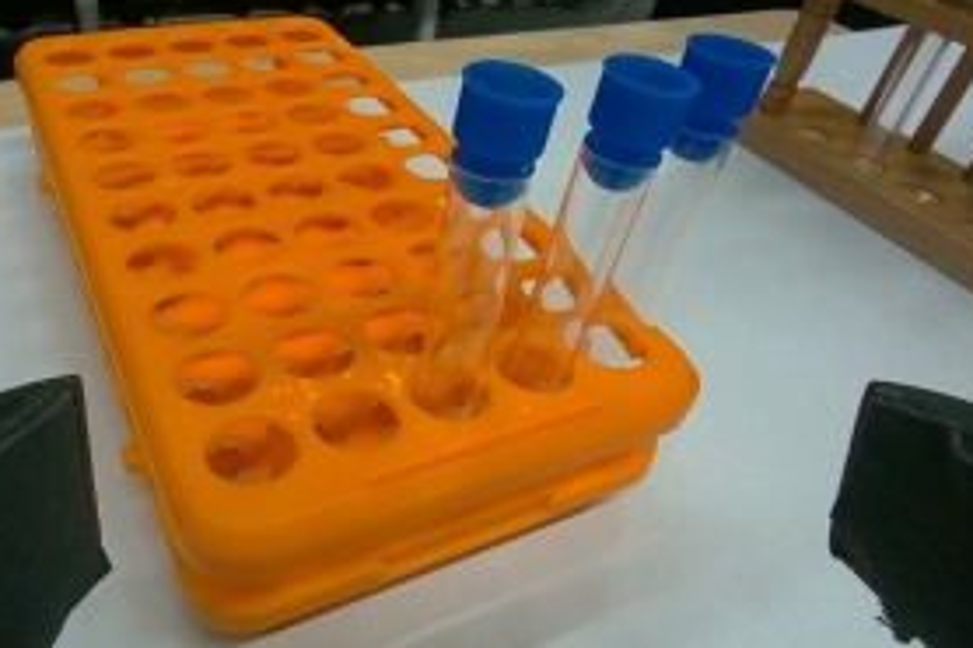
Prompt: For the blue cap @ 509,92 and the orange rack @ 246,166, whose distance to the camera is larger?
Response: the orange rack

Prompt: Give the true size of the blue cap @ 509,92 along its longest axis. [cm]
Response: 2 cm

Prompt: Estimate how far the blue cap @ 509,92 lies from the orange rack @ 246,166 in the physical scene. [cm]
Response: 13 cm

